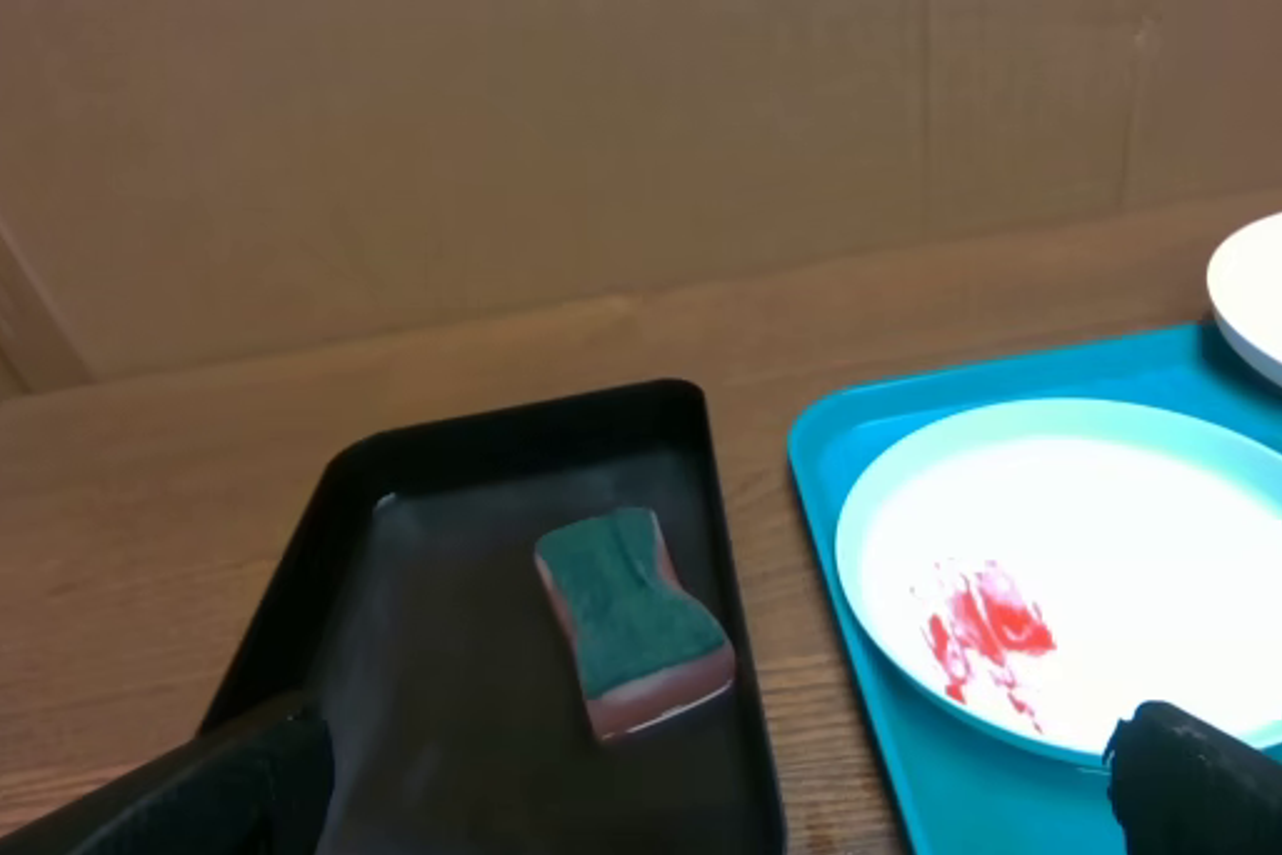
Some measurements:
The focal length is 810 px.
Input: If both sat the same distance from one lamp, which of the white plate at [1185, 558] or the sponge would cast the larger shadow?
Output: the white plate
Input: A slot cut to match the width of the sponge is used for the white plate at [1185, 558]. Is the slot too narrow or too wide for it?
Output: too narrow
